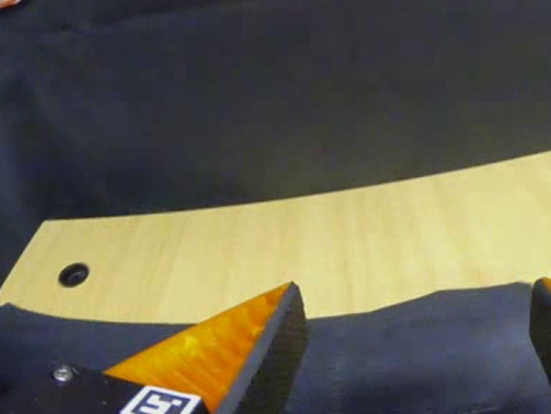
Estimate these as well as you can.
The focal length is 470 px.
> Tell which is farther away: the point at <67, 211> or the point at <332, 267>.
When the point at <67, 211> and the point at <332, 267> are compared by camera distance, the farther is the point at <67, 211>.
> Which is closer to where the photo was taken from, the point at <227, 168> or the point at <466, 263>?
Comparing how far the point at <227, 168> and the point at <466, 263> are from the camera, the nearer is the point at <466, 263>.
> If you stretched a string from the point at <126, 190> straight to the point at <414, 177>, how long would it be?
The 3D distance between the point at <126, 190> and the point at <414, 177> comes to 423 millimetres.
